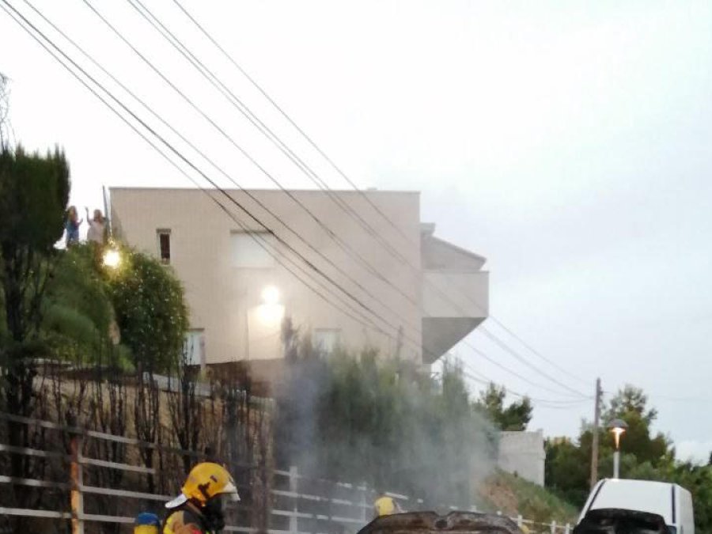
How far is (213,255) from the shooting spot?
38.0m

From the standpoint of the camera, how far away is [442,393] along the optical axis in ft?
107

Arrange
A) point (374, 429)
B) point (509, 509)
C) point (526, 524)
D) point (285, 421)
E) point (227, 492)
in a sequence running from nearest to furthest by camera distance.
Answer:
1. point (227, 492)
2. point (285, 421)
3. point (374, 429)
4. point (526, 524)
5. point (509, 509)

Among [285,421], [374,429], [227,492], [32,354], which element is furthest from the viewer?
[374,429]

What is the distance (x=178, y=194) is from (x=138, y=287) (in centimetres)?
863

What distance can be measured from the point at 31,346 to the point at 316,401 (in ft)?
35.1

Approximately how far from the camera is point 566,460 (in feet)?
233

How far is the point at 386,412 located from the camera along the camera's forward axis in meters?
27.0

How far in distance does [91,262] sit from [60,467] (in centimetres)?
1482

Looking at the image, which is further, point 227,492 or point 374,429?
point 374,429

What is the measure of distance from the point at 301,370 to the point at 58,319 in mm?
5115

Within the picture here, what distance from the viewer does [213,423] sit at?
18.7m

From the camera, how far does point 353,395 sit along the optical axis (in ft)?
83.8

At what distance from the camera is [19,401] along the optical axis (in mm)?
13659

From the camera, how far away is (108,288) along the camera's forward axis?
29267 millimetres

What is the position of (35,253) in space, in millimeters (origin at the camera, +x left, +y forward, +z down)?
(3495, 14276, -146)

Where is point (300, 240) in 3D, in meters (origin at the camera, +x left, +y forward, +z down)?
(1.61, 37.69, -0.75)

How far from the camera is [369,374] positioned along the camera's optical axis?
26.7 meters

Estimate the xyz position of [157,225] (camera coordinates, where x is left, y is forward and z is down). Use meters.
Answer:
(5.80, 38.17, -1.20)

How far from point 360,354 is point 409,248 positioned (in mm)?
11880

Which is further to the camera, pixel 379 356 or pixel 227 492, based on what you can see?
pixel 379 356

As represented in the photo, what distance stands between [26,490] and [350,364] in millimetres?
12337

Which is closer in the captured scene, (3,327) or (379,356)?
(3,327)
